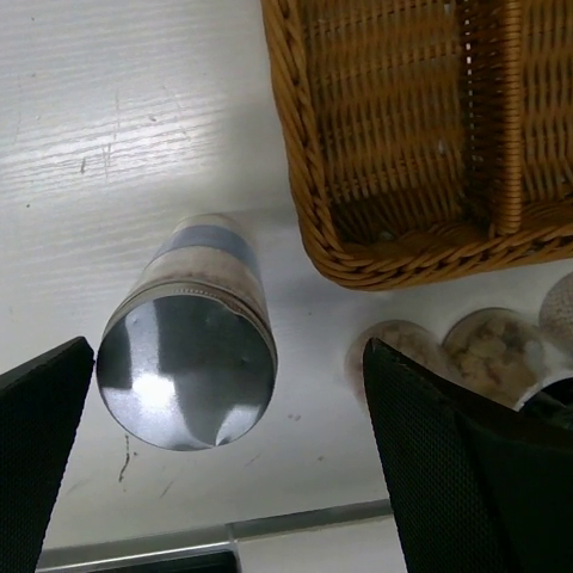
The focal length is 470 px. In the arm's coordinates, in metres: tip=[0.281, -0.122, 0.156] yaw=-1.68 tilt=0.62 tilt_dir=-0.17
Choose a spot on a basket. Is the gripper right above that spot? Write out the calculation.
Basket: at (454, 128)
Where the gripper would land: (224, 343)
Error right in the image ≈ 0.130 m
Error up in the image ≈ 0.075 m
Image right, in the arm's axes = (cos(yaw), sin(yaw)) = (cos(-1.68), sin(-1.68)) = (-0.109, -0.994)
Image up, in the arm's axes = (-sin(yaw), cos(yaw)) = (0.994, -0.109)
Move = error right * image right + error up * image up = 0.130 * (-0.109, -0.994) + 0.075 * (0.994, -0.109) = (0.060, -0.137) m
Target = tip + move = (0.281, -0.122) + (0.060, -0.137) = (0.341, -0.259) m
Length of the move = sqrt(0.060^2 + (-0.137)^2) = 0.150 m
Lined up (within 0.02 m)? 0.150 >= 0.02, so no
